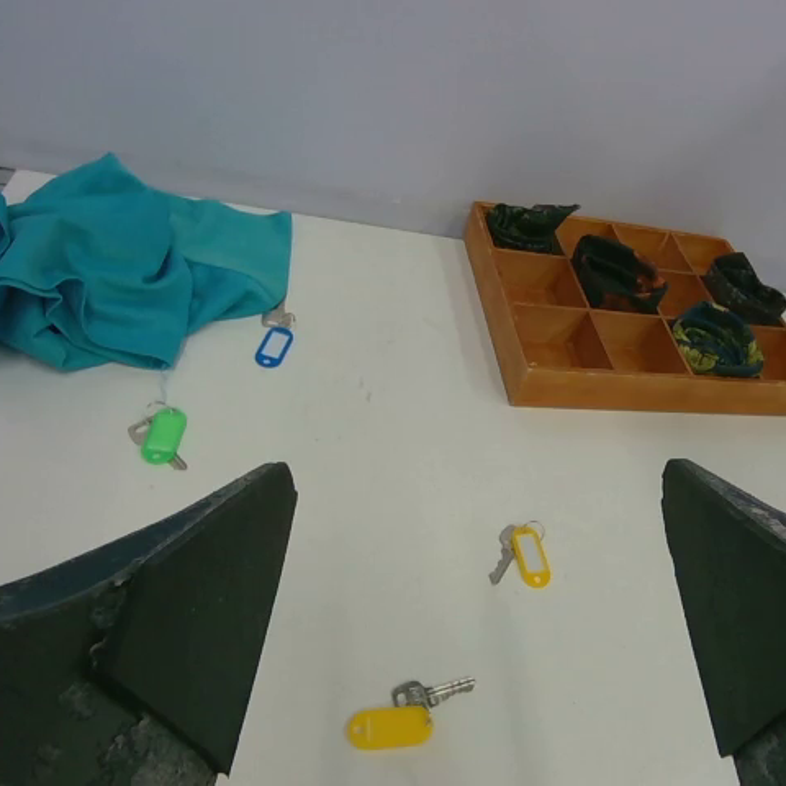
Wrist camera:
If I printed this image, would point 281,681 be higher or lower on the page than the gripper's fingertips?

Lower

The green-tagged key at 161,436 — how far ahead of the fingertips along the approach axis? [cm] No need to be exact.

18 cm

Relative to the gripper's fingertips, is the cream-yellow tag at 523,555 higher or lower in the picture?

Lower

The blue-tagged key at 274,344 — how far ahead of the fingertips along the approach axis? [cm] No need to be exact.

30 cm

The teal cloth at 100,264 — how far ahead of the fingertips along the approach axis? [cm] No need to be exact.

30 cm

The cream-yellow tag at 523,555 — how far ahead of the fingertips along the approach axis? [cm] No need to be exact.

13 cm

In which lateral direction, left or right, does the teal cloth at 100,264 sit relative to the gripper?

Left

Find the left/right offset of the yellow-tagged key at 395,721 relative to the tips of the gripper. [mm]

49 mm left

